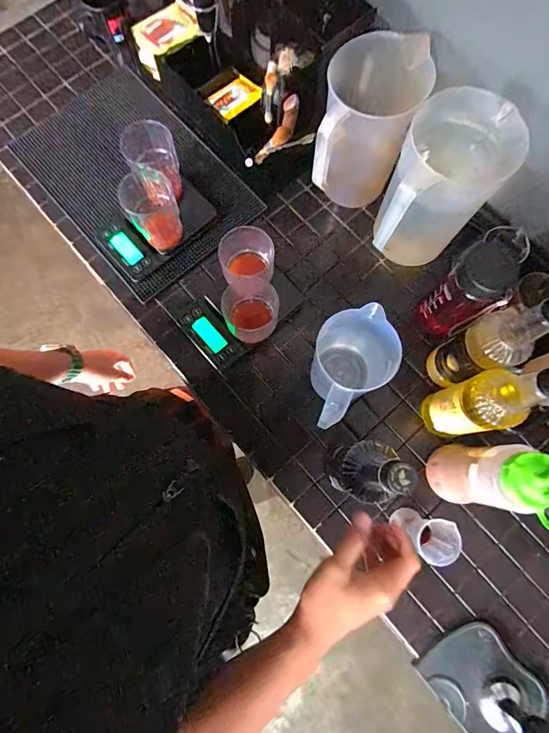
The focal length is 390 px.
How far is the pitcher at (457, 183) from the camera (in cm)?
59.9
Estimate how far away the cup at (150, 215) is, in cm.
62.2
